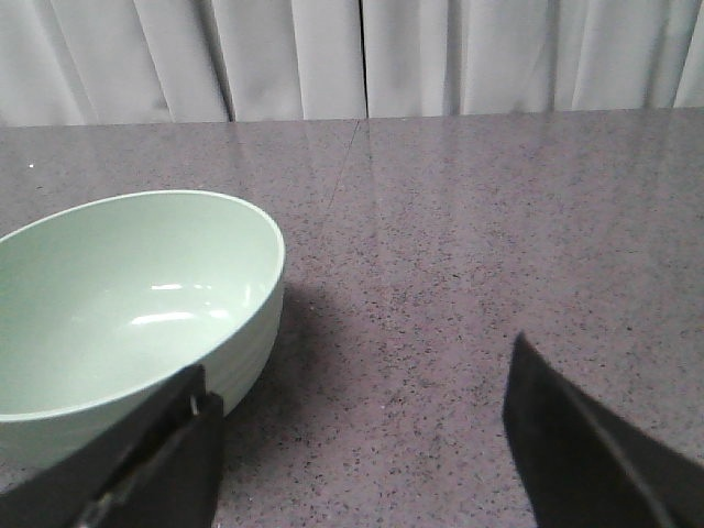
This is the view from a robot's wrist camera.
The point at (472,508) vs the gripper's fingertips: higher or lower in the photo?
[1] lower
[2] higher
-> [1] lower
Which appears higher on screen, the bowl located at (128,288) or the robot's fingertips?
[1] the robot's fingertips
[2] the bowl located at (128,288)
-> [2] the bowl located at (128,288)
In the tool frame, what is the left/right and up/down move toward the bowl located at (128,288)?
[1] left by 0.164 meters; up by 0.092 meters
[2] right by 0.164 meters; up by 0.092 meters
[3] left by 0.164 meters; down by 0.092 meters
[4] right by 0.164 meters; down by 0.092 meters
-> [3] left by 0.164 meters; down by 0.092 meters
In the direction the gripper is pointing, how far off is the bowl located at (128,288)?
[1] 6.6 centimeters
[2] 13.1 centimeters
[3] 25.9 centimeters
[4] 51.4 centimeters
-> [3] 25.9 centimeters
